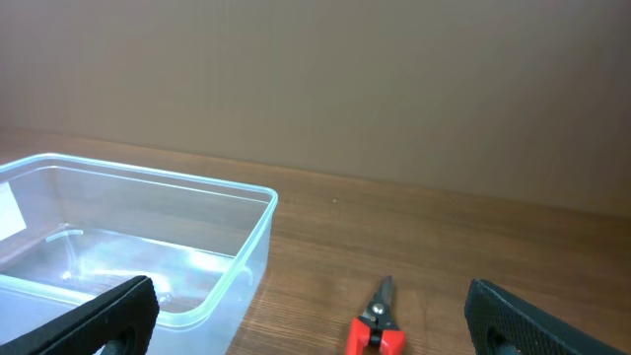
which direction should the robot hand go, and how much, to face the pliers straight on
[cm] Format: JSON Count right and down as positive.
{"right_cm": 5.8, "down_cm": 18.2}
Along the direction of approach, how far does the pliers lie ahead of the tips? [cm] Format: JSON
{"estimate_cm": 13.7}
